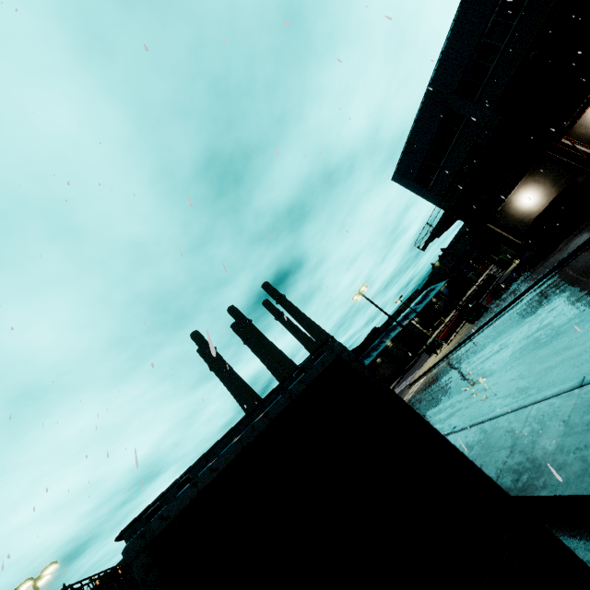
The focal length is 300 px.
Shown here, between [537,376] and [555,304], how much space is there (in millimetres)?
5155

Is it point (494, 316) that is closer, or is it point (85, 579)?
point (494, 316)

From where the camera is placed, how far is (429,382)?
23.3 m

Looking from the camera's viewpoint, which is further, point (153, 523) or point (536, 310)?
point (536, 310)

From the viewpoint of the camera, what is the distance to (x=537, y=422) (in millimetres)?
6113

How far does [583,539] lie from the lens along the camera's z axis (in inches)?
161

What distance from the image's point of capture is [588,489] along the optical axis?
156 inches

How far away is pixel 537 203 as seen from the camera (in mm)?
23859

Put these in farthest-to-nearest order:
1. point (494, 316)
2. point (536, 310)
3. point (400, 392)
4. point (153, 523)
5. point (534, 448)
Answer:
point (400, 392)
point (494, 316)
point (536, 310)
point (534, 448)
point (153, 523)

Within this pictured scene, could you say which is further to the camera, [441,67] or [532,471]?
[441,67]

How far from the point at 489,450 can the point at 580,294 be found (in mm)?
7293

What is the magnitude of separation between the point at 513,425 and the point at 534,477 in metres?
2.09

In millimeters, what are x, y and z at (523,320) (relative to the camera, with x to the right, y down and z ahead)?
(10737, 1193, 13883)

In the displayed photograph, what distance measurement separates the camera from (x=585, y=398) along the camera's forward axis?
5.40m

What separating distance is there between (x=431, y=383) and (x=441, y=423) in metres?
10.1

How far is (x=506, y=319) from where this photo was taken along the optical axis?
16906 mm

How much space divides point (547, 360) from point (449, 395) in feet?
23.4

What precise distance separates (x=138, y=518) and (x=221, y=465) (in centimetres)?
74

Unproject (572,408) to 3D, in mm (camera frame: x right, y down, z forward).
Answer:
(5175, 2120, 5492)

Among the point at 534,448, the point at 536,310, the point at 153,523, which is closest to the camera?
the point at 153,523

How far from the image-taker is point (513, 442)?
6355 millimetres

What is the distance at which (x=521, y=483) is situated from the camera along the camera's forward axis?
5.16 metres

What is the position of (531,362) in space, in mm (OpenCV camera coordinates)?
(7565, 2168, 9438)
